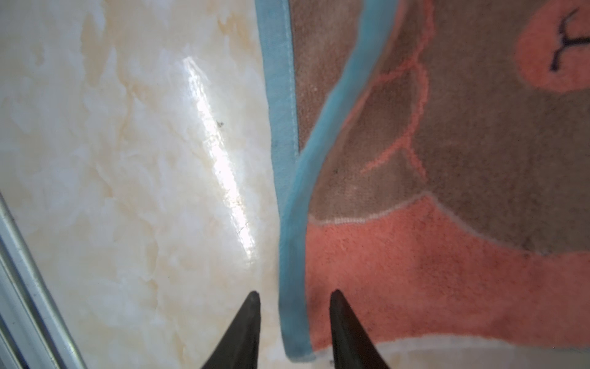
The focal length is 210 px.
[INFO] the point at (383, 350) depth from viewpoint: 116 millimetres
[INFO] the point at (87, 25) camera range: 99 millimetres
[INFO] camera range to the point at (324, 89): 93 millimetres
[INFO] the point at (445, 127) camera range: 89 millimetres
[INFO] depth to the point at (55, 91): 106 millimetres
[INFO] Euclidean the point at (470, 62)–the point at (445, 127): 24 millimetres
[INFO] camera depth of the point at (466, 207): 95 millimetres
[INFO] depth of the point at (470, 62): 83 millimetres
